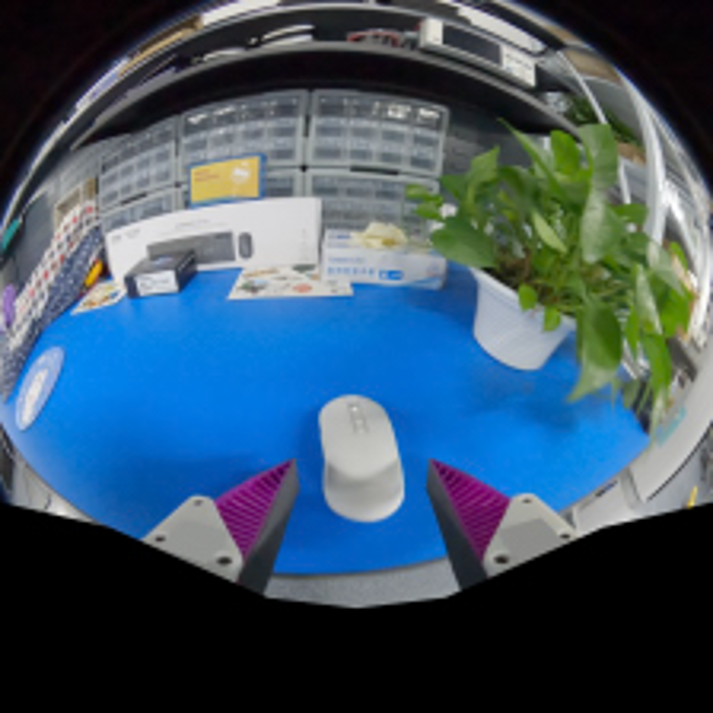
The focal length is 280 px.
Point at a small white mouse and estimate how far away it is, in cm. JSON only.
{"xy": [361, 463], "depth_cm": 19.7}
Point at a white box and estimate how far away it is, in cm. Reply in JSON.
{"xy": [345, 259], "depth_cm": 45.0}
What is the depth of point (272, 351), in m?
0.33
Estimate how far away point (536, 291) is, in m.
0.27
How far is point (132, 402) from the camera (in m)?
0.24
